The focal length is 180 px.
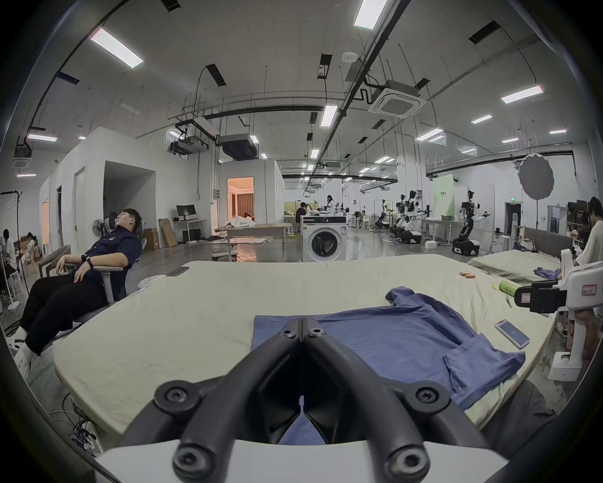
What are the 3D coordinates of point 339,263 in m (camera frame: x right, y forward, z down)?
(0.249, 1.176, 0.146)

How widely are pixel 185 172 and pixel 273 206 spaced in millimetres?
3734

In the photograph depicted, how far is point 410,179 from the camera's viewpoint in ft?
21.063

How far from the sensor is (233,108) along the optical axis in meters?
5.541

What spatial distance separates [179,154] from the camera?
5420 mm

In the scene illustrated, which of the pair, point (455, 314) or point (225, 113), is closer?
point (455, 314)

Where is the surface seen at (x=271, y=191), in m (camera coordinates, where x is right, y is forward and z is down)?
(-1.184, 7.059, -1.997)

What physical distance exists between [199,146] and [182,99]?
2152 millimetres

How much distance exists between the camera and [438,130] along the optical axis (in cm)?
370.1

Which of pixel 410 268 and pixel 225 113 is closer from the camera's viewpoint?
pixel 410 268

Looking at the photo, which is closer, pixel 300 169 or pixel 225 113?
pixel 225 113

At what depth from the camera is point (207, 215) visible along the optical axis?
6256mm

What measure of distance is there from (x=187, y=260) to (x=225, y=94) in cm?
582.0

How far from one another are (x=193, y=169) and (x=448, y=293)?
7.835m

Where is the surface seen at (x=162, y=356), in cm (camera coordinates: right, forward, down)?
(-35.0, 31.0, 29.1)

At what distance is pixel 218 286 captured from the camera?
2.588 feet

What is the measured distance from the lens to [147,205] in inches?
163.80

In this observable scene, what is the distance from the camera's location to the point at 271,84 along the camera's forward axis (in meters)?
4.540

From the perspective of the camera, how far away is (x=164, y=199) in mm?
4592

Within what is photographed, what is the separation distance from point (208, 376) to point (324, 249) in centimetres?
228.5

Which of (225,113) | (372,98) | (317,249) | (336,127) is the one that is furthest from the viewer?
(336,127)

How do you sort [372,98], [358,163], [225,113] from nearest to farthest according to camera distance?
[372,98] < [225,113] < [358,163]

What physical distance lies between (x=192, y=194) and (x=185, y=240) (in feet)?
6.314
